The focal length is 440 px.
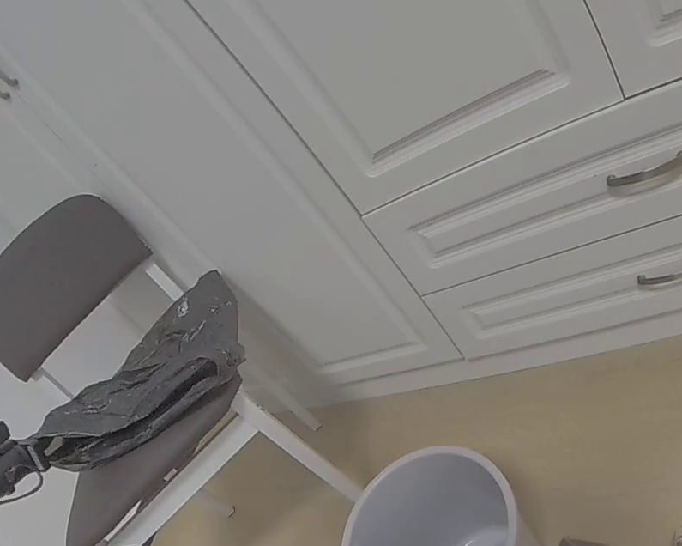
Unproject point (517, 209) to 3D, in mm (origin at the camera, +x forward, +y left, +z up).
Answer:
(601, -248, 93)

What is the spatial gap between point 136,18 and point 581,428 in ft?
3.066

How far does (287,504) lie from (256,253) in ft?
1.927

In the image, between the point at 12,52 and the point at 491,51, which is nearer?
the point at 491,51

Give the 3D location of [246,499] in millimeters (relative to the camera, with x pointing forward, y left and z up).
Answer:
(1042, 248, -580)

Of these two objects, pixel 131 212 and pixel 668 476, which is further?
pixel 131 212

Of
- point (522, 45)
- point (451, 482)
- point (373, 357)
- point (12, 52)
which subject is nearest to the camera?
point (522, 45)

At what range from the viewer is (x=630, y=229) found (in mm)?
562

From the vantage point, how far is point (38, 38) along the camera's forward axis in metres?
0.605

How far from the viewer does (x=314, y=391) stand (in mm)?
1090

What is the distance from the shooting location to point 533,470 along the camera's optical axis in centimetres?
66.0

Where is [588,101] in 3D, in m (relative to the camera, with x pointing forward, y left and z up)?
(0.479, -0.294, 0.211)

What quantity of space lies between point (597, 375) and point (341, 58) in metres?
0.665

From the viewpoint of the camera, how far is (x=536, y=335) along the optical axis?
0.749 meters

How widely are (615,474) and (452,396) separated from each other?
38.4cm

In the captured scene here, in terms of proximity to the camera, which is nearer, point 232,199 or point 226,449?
point 226,449

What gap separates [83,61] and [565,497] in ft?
3.358

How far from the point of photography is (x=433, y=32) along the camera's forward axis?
48.6 centimetres

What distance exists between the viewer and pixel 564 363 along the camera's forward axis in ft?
2.552

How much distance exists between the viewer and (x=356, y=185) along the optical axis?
65.7 centimetres

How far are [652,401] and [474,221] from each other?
41.7 cm

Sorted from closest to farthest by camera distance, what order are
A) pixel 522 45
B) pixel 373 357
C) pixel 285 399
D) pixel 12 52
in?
1. pixel 522 45
2. pixel 12 52
3. pixel 373 357
4. pixel 285 399

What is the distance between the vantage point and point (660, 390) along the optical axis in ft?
2.013
